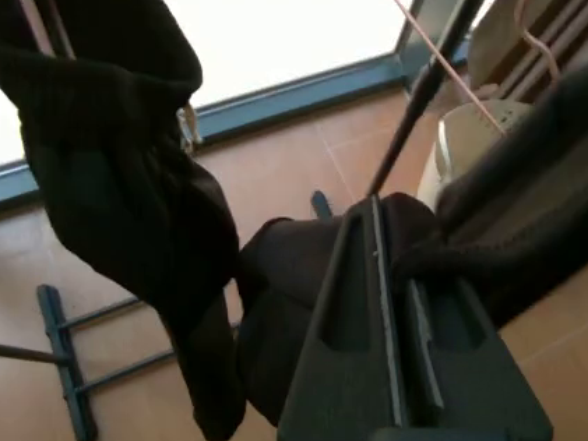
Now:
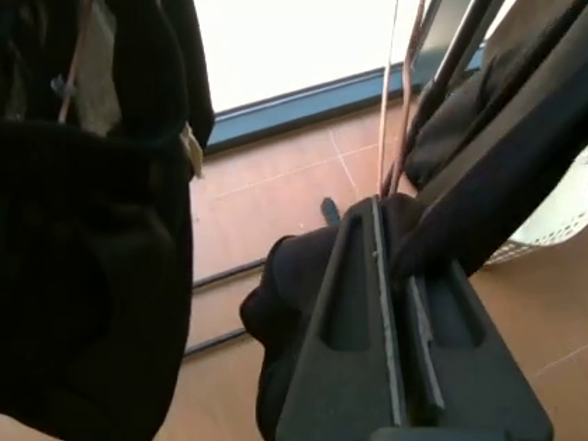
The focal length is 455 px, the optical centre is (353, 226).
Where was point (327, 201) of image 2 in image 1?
[317, 194]
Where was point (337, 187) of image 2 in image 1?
[326, 180]
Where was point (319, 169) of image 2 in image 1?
[307, 162]
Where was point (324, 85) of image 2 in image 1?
[311, 78]
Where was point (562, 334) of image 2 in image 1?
[551, 322]
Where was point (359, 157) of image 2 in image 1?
[348, 149]
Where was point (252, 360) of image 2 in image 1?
hidden
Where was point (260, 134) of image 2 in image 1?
[247, 128]
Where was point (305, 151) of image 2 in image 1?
[292, 144]
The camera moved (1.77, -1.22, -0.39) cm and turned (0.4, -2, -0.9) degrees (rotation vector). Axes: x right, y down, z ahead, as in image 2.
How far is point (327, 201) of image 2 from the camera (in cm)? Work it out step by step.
Match in image 1: (317, 194)
Lens distortion: small
Corrected for the turn = (317, 194) rotated by (-0.4, 2, 0.9) degrees = (333, 197)
Shift in x = 333 - 327 = 6 px, too small to triangulate
Depth by eye ~ 132.7 cm
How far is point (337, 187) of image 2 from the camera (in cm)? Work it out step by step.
Match in image 1: (326, 180)
Lens distortion: small
Corrected for the turn = (326, 180) rotated by (-0.4, 2, 0.9) degrees = (343, 183)
Shift in x = 343 - 337 = 6 px, too small to triangulate
Depth by eye ~ 137.3 cm
